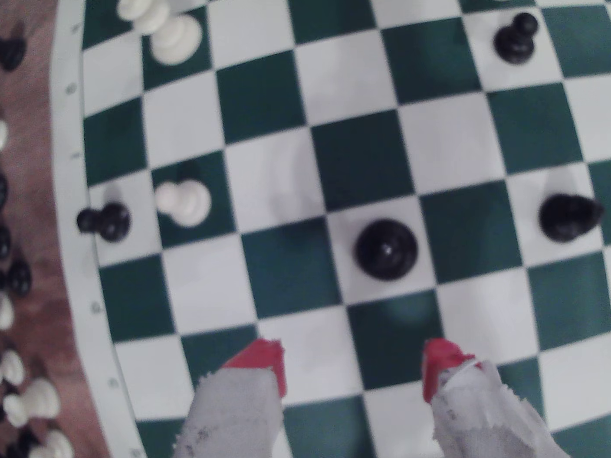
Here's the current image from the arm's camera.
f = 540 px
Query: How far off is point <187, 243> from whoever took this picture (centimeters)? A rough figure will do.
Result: Approximately 23 cm.
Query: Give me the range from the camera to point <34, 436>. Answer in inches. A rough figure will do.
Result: Approximately 10 in.
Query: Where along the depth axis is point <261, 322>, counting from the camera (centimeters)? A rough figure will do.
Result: Approximately 22 cm.
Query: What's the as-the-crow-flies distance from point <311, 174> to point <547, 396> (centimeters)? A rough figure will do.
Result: Approximately 14 cm.
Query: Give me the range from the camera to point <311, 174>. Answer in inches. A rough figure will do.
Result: Approximately 9 in.
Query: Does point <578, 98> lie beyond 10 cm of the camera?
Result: Yes.
